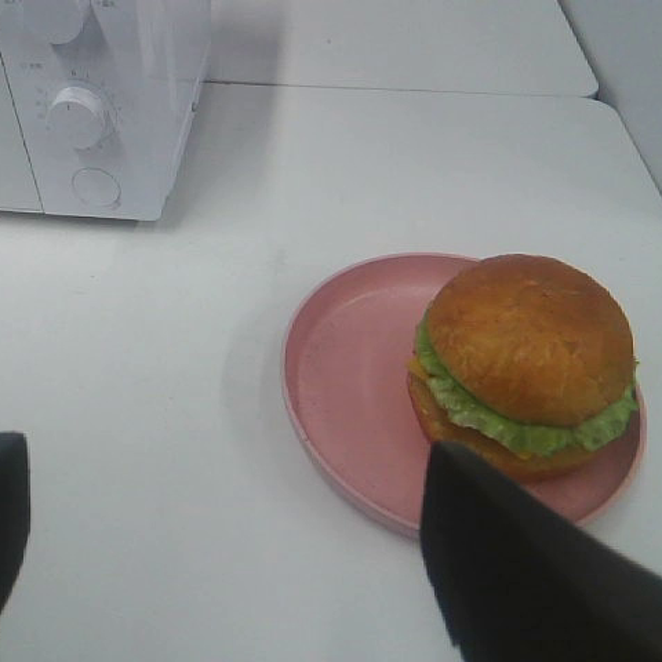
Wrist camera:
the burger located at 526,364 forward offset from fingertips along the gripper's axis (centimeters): 18.6
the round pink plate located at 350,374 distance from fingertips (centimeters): 31.9
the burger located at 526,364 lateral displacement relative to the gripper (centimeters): right by 13.1
